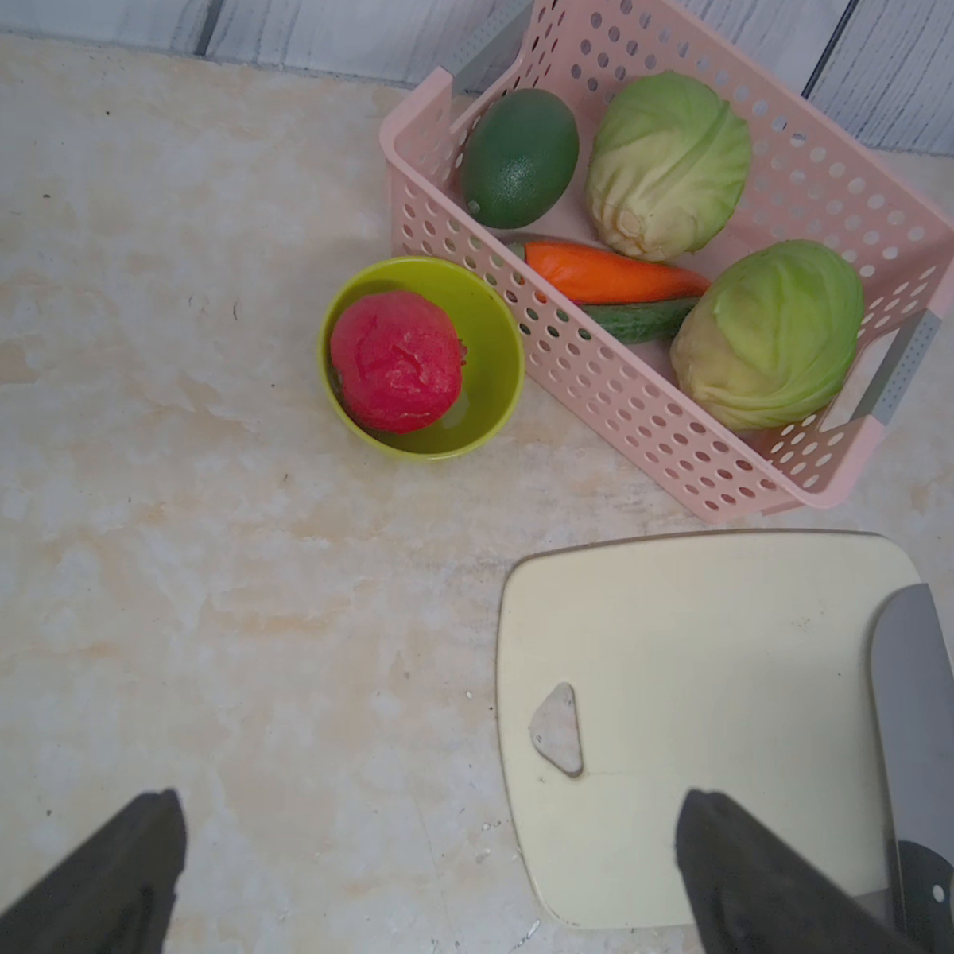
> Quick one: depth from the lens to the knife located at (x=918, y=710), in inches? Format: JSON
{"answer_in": 12.7}
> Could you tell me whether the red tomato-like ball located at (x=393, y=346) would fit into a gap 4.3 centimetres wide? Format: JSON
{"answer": false}
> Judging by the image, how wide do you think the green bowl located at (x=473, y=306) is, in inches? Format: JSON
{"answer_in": 4.3}
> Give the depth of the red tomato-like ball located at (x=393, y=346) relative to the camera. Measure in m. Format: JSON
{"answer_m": 0.261}
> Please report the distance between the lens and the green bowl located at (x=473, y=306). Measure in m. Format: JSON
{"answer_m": 0.300}
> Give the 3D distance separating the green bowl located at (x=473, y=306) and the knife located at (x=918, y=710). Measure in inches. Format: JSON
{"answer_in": 13.8}
